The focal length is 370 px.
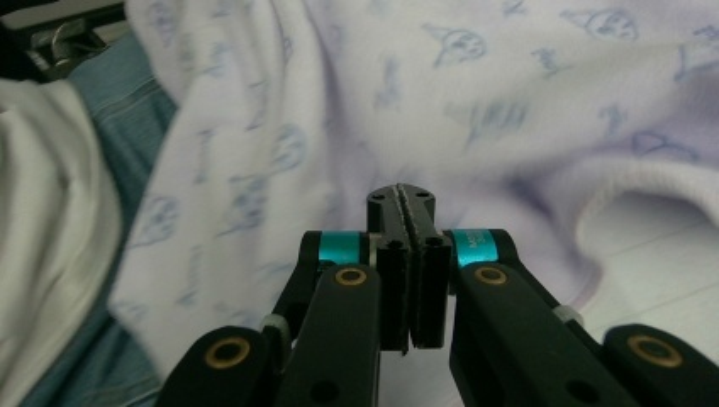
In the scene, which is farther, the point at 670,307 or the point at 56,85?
the point at 56,85

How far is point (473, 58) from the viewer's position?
0.169 meters

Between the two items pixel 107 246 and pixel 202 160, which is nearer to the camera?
pixel 202 160

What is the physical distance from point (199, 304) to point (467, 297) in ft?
0.406

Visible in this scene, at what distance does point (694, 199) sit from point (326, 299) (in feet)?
0.468

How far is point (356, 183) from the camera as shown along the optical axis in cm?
15.5

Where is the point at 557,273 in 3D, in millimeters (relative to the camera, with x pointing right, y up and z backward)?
(63, -23, -117)

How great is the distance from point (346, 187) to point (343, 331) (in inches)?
3.87

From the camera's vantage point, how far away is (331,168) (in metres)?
0.155

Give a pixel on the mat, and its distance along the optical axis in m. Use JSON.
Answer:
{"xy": [472, 124], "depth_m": 0.155}

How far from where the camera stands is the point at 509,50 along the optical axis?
0.553 feet

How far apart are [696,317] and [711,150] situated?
0.227 ft

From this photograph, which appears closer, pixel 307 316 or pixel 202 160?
pixel 307 316

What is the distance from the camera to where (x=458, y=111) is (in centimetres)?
15.9

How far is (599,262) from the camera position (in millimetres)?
126

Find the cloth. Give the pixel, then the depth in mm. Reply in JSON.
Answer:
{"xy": [339, 94], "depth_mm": 171}

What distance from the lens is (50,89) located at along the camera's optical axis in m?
0.319

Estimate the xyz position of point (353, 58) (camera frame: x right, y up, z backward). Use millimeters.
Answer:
(-3, 70, -177)

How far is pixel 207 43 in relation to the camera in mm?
197
